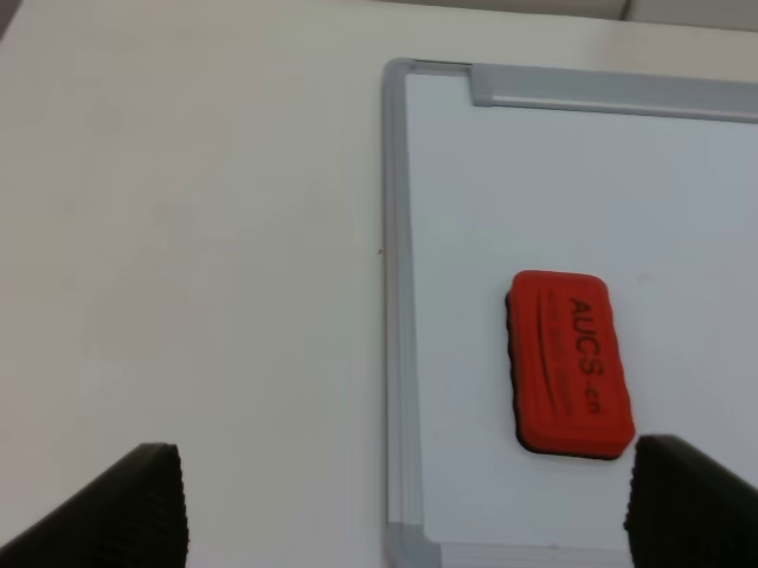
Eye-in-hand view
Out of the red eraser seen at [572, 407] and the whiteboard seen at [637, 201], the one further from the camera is the whiteboard.
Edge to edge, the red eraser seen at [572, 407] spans 5.9 cm.
